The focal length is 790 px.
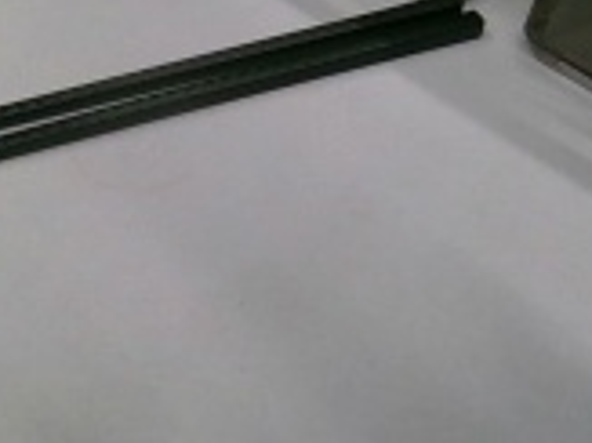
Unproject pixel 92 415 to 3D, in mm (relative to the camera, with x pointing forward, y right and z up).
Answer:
(152, -40, -38)

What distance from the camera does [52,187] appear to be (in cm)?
18.7

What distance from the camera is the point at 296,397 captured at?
158 mm

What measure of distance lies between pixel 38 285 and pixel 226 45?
9.0cm

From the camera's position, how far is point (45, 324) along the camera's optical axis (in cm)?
16.4

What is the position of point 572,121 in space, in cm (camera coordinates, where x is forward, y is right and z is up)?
(21.0, 6.9, 2.6)

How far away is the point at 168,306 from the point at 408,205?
0.201 feet

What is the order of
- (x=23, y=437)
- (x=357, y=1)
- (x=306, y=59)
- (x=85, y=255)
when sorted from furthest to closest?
1. (x=357, y=1)
2. (x=306, y=59)
3. (x=85, y=255)
4. (x=23, y=437)

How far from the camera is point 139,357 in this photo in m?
0.160

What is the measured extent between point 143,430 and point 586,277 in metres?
0.100

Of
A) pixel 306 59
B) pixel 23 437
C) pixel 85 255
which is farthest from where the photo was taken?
pixel 306 59

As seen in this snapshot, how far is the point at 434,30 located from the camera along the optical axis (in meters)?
0.224

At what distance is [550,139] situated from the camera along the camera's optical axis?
20.5 centimetres

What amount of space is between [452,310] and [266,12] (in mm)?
108

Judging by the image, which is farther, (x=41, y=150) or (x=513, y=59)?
(x=513, y=59)

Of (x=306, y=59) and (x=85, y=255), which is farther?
(x=306, y=59)

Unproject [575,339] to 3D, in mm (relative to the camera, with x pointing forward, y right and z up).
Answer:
(170, 56, -24)

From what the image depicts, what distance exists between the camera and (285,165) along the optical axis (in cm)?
19.5

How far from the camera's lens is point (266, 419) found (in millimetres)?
154

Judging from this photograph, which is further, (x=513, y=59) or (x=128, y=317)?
(x=513, y=59)

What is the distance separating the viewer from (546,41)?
218 millimetres

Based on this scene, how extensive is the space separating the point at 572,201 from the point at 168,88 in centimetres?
10.3
